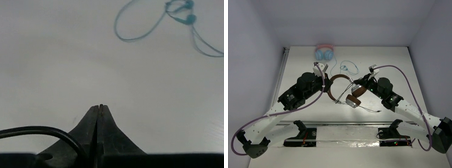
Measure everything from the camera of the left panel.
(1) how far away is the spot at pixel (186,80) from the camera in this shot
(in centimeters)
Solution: 37.2 centimeters.
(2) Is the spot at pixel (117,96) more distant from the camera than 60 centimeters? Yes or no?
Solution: No.
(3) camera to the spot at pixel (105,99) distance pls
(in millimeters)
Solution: 403 millimeters.
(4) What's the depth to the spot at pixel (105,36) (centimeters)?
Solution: 46.0 centimeters.
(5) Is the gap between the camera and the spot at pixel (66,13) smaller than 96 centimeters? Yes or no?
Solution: Yes.
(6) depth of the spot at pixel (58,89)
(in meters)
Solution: 0.443 meters.
